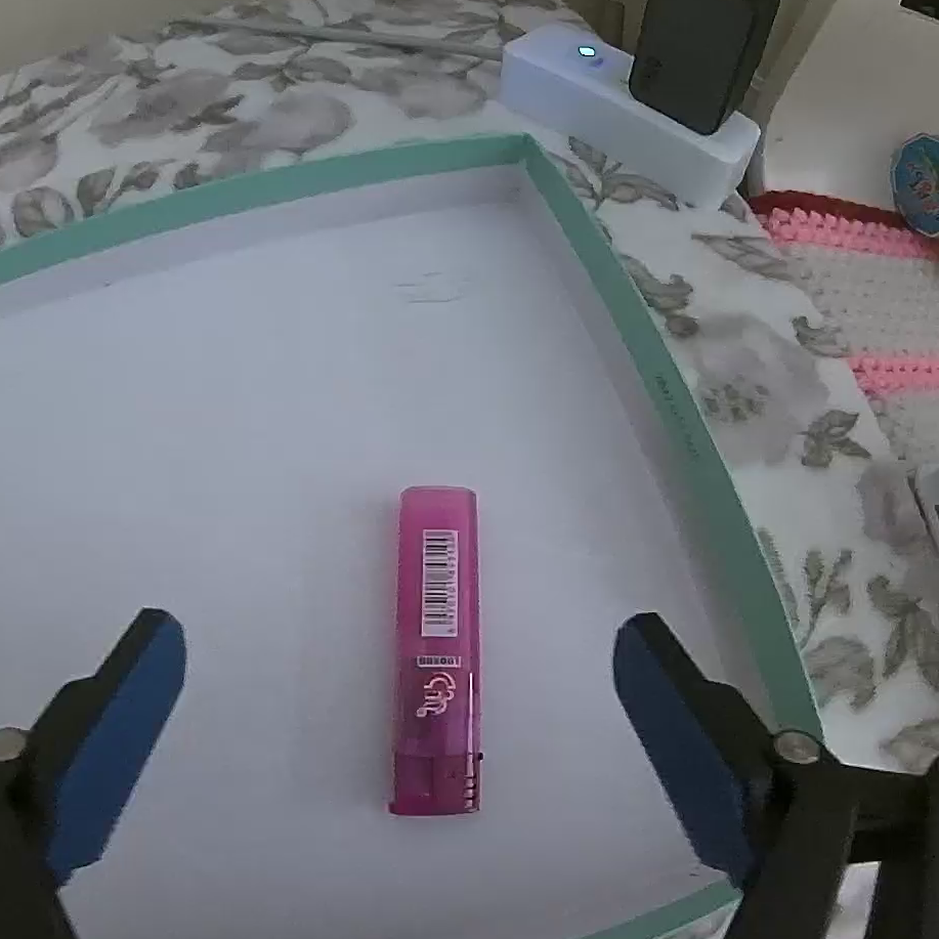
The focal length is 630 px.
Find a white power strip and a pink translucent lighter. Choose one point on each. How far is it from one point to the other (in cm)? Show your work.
White power strip: pixel (561, 76), depth ≈ 22.8 cm
Pink translucent lighter: pixel (435, 714), depth ≈ 13.2 cm
Offset in the image plane ≈ 22.6 cm
Depth offset = 22.8 − 13.2 = 9.6 cm
Distance = √(offset in the image plane² + depth offset²) = √(22.6² + 9.6²) = 24.6 cm
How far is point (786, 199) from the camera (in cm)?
23.6
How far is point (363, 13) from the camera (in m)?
0.313
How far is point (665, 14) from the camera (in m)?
0.175
